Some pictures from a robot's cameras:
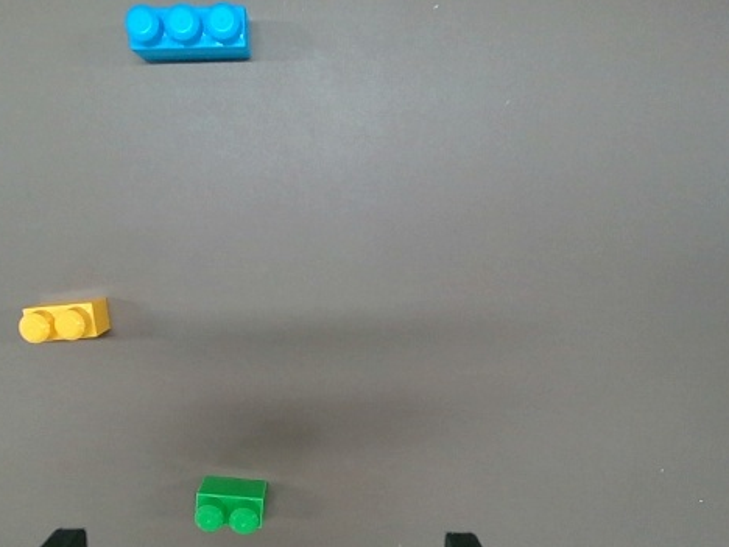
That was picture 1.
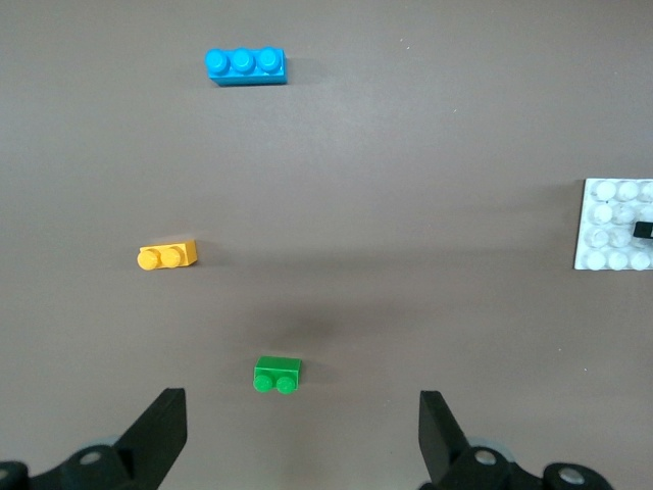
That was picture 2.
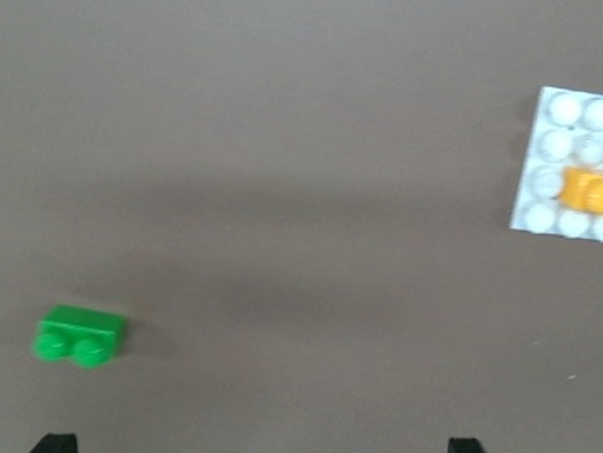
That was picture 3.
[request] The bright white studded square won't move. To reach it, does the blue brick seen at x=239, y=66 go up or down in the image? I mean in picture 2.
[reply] Down.
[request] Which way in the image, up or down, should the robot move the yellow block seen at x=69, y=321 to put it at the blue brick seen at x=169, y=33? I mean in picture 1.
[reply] Up.
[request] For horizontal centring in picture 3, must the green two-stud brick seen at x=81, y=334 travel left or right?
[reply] Right.
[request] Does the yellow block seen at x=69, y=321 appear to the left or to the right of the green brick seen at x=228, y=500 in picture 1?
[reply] Left.
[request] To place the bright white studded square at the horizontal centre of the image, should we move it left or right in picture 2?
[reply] Left.
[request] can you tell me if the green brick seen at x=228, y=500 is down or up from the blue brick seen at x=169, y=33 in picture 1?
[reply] Down.
